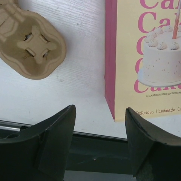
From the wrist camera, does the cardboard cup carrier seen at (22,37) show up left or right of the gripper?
left

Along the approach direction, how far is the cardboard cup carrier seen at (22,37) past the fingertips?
169 mm

